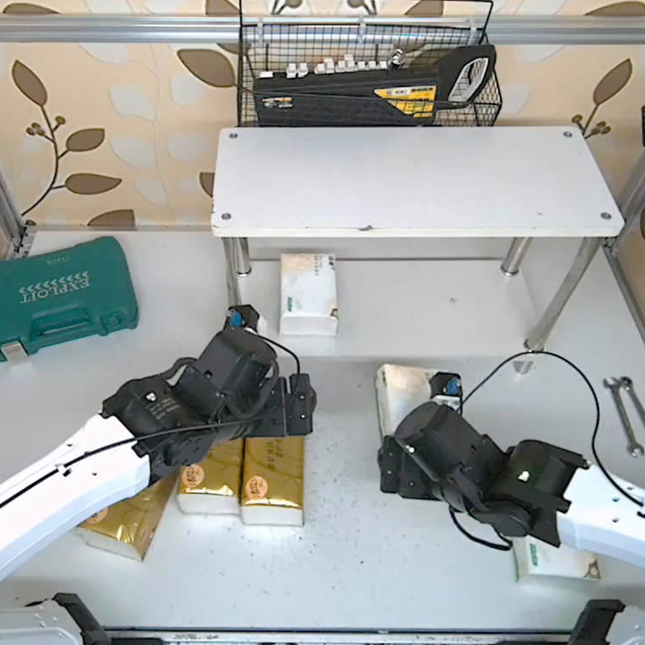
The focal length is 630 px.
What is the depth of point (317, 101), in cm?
84.4
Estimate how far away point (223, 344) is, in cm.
58.1
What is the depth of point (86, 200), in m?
1.210
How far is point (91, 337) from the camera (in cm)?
105.7
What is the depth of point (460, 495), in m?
0.628
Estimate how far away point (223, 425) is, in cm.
60.3
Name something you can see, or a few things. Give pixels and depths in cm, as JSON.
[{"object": "black yellow tool box", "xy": [400, 89], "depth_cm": 82.4}, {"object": "white two-tier shelf", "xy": [419, 179], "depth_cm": 80.5}, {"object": "green plastic tool case", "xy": [81, 291], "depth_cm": 106.9}]
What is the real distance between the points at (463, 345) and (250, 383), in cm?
50.7
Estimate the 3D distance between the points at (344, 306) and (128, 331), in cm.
37.2
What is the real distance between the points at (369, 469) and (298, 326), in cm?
23.7
